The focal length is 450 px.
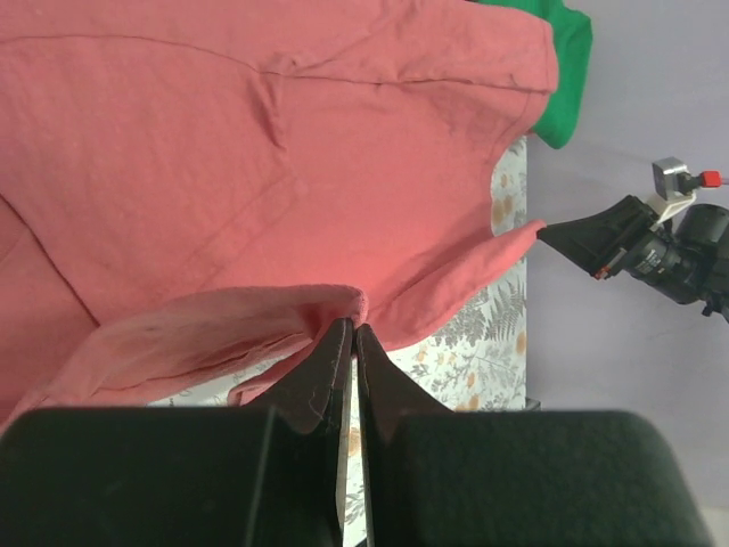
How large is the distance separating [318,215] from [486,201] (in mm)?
329

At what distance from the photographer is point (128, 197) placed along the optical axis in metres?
0.284

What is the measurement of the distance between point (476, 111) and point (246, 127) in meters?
0.308

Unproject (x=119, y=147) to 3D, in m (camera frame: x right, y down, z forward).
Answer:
(-0.149, -0.082, 0.278)

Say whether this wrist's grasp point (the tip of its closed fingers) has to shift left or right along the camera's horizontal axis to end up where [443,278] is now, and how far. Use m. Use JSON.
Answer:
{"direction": "right", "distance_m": 0.094}

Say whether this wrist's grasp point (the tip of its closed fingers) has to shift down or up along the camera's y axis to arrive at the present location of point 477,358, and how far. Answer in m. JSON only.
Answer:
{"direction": "down", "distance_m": 0.099}

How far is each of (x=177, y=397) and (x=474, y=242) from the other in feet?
1.451

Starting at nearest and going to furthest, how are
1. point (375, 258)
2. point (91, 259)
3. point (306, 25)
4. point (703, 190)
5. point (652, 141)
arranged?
point (91, 259), point (306, 25), point (375, 258), point (703, 190), point (652, 141)

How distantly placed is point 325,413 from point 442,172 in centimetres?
51.3

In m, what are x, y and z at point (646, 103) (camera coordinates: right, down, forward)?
(0.428, -0.257, 0.649)

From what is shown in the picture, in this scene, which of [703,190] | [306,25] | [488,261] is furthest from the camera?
[703,190]

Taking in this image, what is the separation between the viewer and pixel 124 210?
0.925 ft

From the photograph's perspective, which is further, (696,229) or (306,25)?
(696,229)

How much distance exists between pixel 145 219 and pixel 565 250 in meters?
0.493

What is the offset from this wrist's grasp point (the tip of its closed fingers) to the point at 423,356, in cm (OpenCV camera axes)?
(8.3, 7.7, 39.4)

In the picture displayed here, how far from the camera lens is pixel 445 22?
0.461 metres

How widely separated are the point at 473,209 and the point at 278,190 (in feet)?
1.101

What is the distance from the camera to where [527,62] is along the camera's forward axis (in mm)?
509

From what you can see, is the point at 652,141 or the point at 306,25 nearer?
the point at 306,25

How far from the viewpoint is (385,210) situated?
475mm

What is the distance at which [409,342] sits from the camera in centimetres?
44.4

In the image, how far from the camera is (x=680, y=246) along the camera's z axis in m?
0.542

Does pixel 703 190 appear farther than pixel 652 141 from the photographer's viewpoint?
No

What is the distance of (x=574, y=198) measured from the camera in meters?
0.733

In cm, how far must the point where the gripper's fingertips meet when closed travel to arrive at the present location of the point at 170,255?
20.1

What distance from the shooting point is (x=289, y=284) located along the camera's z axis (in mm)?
383

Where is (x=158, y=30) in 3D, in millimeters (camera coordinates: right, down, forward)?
(-127, -160, 286)
